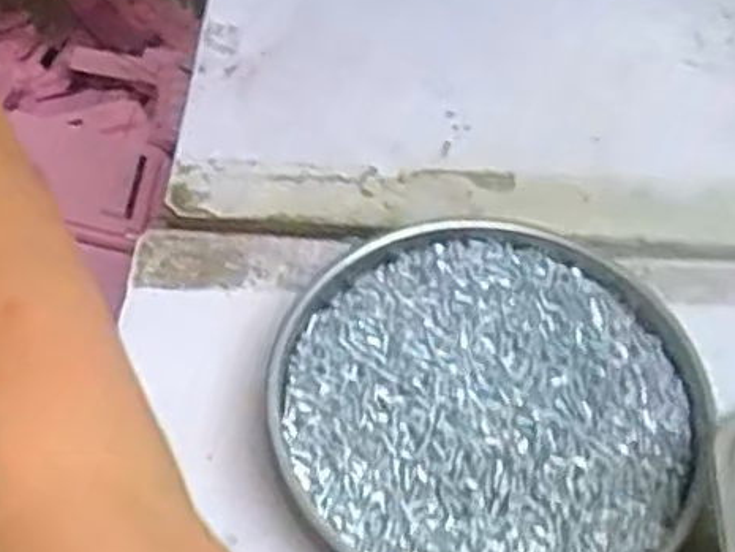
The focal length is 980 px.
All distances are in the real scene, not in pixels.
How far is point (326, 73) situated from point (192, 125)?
63 mm

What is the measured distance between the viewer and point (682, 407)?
12.43 inches

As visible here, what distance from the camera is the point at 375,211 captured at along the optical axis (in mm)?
371

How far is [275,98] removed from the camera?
40.3 cm

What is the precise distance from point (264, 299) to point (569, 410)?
11.5 cm

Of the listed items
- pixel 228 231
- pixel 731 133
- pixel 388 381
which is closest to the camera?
pixel 388 381

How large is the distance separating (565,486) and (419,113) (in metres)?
0.166

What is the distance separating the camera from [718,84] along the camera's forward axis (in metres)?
0.420

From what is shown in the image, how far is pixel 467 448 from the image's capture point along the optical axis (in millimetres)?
316

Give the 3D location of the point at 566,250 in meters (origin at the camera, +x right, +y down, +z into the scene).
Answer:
(0.070, -0.009, 0.344)

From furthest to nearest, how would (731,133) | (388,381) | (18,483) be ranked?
(731,133), (388,381), (18,483)

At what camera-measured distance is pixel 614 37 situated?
43.9cm

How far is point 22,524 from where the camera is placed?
0.186 m

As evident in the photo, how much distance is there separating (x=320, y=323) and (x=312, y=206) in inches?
2.36

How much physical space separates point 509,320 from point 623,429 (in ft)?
0.173

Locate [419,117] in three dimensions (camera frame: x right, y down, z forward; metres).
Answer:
(0.021, -0.064, 0.396)

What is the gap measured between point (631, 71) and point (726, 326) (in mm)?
133

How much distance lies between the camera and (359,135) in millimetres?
389

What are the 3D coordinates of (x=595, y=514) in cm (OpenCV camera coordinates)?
(6.8, 7.1, 29.4)

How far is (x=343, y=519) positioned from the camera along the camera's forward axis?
29.3 centimetres

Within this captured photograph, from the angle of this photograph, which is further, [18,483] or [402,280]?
[402,280]

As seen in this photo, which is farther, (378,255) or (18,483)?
(378,255)

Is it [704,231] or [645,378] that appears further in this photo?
[704,231]
